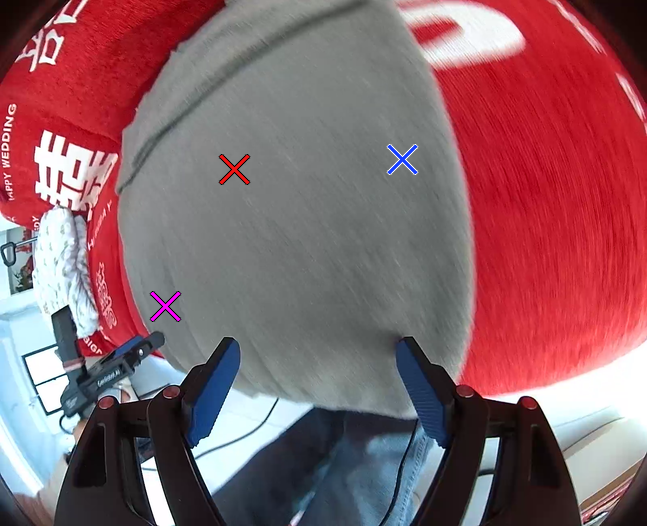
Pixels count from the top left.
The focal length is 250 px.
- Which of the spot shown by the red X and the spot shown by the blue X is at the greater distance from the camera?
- The spot shown by the red X
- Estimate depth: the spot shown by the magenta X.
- 22.9 cm
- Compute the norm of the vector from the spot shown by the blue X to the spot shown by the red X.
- 10.6 cm
